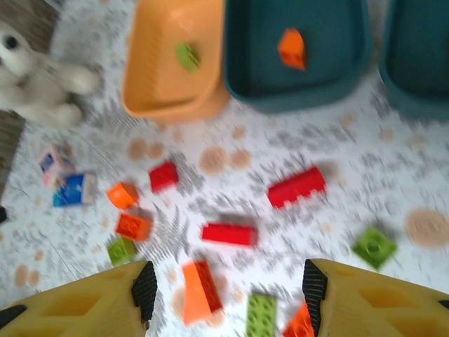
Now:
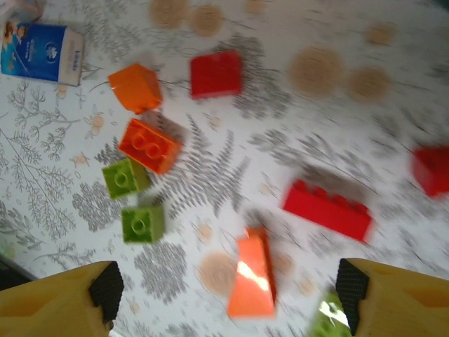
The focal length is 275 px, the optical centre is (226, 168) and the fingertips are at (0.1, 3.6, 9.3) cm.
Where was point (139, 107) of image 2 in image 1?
[125, 205]
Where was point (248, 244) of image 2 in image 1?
[187, 268]
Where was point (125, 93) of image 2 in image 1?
[115, 198]
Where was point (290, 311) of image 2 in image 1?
[233, 318]
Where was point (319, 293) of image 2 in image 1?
[247, 297]
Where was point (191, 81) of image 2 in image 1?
[151, 183]
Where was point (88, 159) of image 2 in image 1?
[101, 247]
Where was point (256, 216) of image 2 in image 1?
[198, 253]
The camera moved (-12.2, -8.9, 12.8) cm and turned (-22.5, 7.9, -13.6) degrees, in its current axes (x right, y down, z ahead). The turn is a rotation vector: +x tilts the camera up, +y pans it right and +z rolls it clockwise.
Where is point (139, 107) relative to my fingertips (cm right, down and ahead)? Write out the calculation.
Match in image 1: (125, 205)
Lens distortion: small
With the camera's turn undone = (125, 205) rotated by (22.5, -7.9, 13.6) degrees = (81, 62)
Disparity in x = 81 - 139 = -58 px
Pixels from centre = 81 - 226 = -145 px
Depth = (focal length · move right - pixels from centre · move ahead) / disparity = (275 · (-12.2) - (-145) · 12.8) / (-58) = (-3355 - (-1856)) / (-58) = -1499 / (-58) = 25.8 cm
Right of the camera = (x - centre x) · depth / focal length = (139 - 226) · 25.8 / 275 = -8.2 cm
Down from the camera = (y - centre y) · depth / focal length = (107 - 168) · 25.8 / 275 = -5.7 cm
Offset = (right, down, depth) - fingertips = (-8.2, -5.7, 25.8) - (0.1, 3.6, 9.3) = (-8.3, -9.3, 16.5) cm
Would the fingertips close on that exact spot? no
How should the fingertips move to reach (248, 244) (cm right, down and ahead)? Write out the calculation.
Match in image 1: (187, 268)
Lens distortion: small
With the camera's turn undone = (187, 268) rotated by (22.5, -7.9, 13.6) degrees = (141, 142)
Disparity in x = 141 - 248 = -107 px
Pixels from centre = 141 - 226 = -85 px
Depth = (focal length · move right - pixels from centre · move ahead) / disparity = (275 · (-12.2) - (-85) · 12.8) / (-107) = (-3355 - (-1088)) / (-107) = -2267 / (-107) = 21.2 cm
Right of the camera = (x - centre x) · depth / focal length = (248 - 226) · 21.2 / 275 = 1.7 cm
Down from the camera = (y - centre y) · depth / focal length = (244 - 168) · 21.2 / 275 = 5.9 cm
Offset = (right, down, depth) - fingertips = (1.7, 5.9, 21.2) - (0.1, 3.6, 9.3) = (1.6, 2.3, 11.9) cm
Would the fingertips close on that exact spot? no
